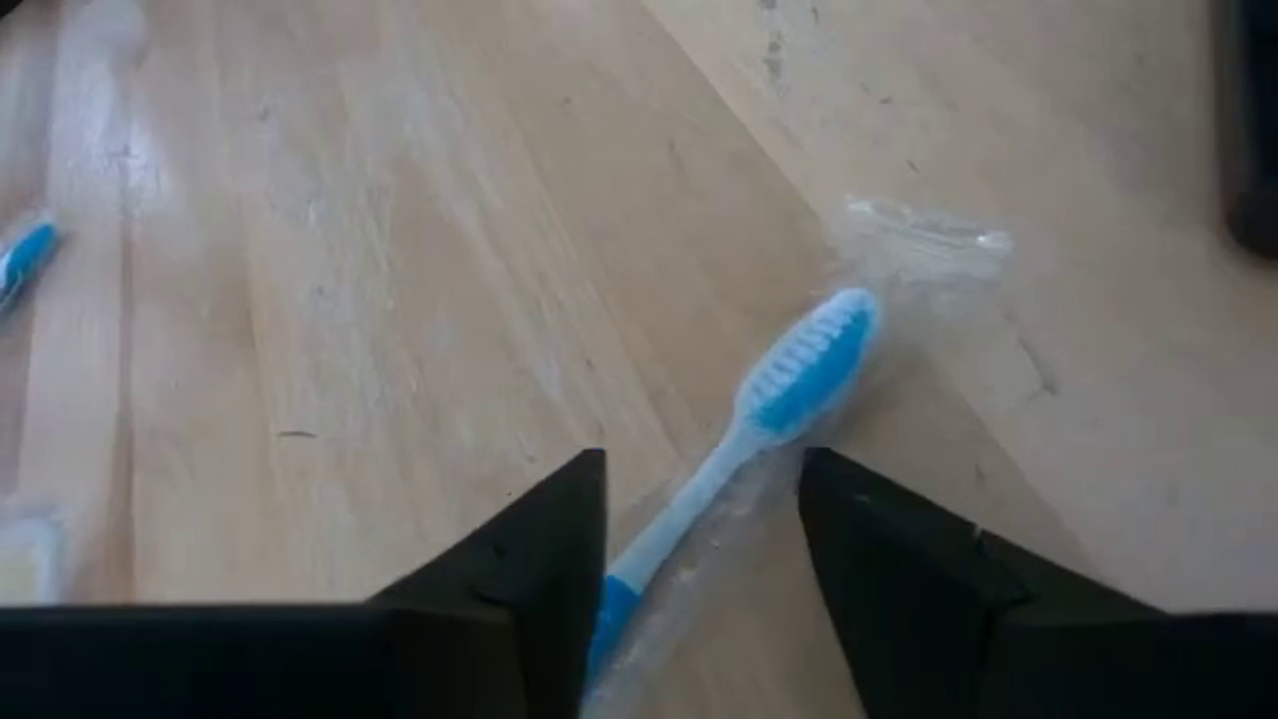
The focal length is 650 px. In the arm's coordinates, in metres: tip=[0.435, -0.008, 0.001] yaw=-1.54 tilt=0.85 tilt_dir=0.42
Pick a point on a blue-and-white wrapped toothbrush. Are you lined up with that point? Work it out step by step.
Blue-and-white wrapped toothbrush: at (769, 408)
Spot straight below the gripper: (704, 471)
Gap right in the picture ≈ 0.013 m
Gap up in the picture ≈ 0.007 m
Picture right, in the arm's axes = (cos(yaw), sin(yaw)) = (cos(-1.54), sin(-1.54)) = (0.031, -1.000)
Picture up, in the arm's axes = (-sin(yaw), cos(yaw)) = (1.000, 0.031)
Move = gap right × picture right + gap up × picture up = 0.013 × (0.031, -1.000) + 0.007 × (1.000, 0.031) = (0.007, -0.013) m
Goal = tip + move = (0.435, -0.008) + (0.007, -0.013) = (0.442, -0.021) m
Length of the move = √(0.007² + (-0.013)²) = 0.015 m
Lined up (within 0.02 m)? 0.015 < 0.02, so yes
